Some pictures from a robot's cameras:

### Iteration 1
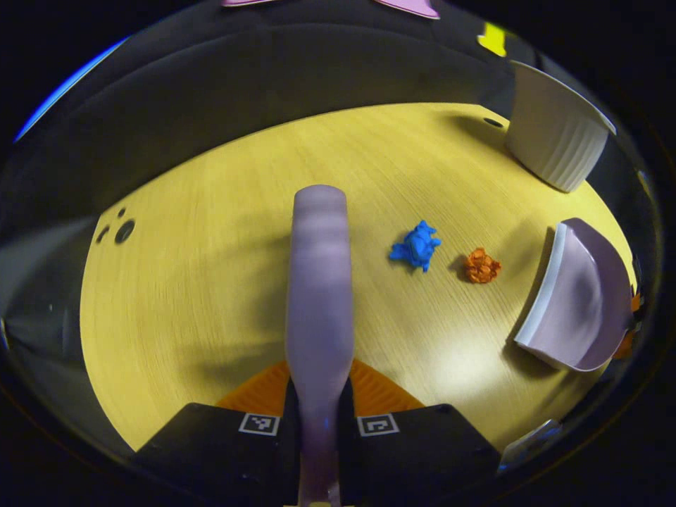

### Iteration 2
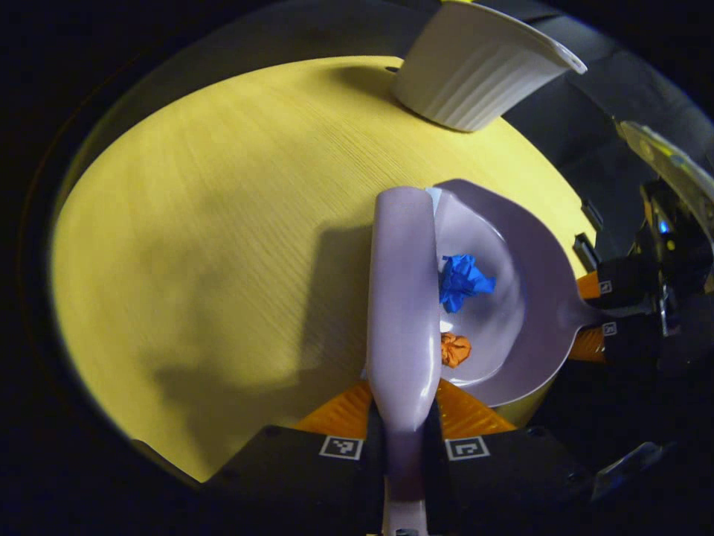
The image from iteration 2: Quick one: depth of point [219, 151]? 18.1 cm
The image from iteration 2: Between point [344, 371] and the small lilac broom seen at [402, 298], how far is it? 8.9 cm
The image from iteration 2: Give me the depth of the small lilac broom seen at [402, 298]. 11.0 cm
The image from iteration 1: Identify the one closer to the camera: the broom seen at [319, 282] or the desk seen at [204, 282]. the broom
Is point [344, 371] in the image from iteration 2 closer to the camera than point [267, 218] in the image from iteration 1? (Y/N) Y
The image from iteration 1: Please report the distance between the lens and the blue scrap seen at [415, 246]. 19.2 cm
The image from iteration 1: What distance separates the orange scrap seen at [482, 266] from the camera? 18.6 cm
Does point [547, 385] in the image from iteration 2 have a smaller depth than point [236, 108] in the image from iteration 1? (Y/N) Y
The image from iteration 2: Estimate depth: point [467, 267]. 15.7 cm
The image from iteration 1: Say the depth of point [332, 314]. 10.9 cm
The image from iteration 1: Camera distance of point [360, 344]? 16.8 cm
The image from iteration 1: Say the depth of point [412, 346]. 16.3 cm
